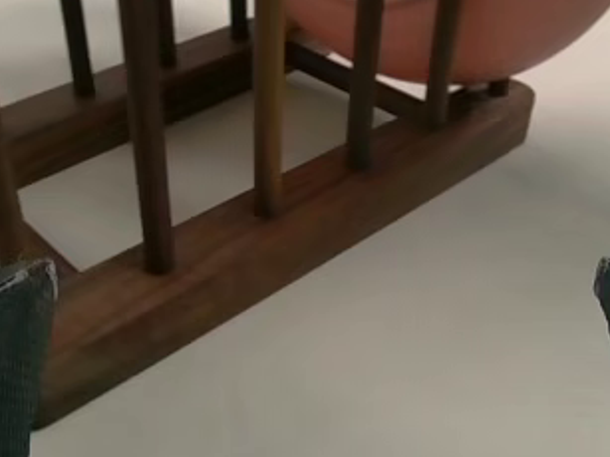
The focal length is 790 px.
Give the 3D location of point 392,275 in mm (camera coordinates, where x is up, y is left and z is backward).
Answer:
(-13, -24, -224)

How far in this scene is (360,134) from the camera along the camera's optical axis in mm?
242

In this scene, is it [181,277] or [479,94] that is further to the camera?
[479,94]

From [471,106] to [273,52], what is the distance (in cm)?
10.6

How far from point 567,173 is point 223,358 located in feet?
0.459

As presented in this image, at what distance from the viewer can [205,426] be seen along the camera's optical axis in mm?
178

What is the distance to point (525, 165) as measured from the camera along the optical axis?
0.271m

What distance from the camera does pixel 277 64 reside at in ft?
0.656

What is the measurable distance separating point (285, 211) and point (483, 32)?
89 millimetres

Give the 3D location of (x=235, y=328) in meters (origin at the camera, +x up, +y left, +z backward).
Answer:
(-0.026, 0.018, -0.204)

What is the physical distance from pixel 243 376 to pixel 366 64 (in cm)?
9.8

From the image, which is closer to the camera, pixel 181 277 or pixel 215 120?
pixel 181 277

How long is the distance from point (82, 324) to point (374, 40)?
0.374 ft

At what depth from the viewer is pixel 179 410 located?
0.182 meters

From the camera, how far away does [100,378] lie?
187 millimetres

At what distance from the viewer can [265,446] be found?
0.568 feet

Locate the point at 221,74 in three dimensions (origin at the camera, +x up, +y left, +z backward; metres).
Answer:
(0.060, 0.033, -0.306)

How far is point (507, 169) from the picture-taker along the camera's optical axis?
269mm

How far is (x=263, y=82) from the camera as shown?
203 millimetres

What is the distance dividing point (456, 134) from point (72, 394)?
15.5 centimetres
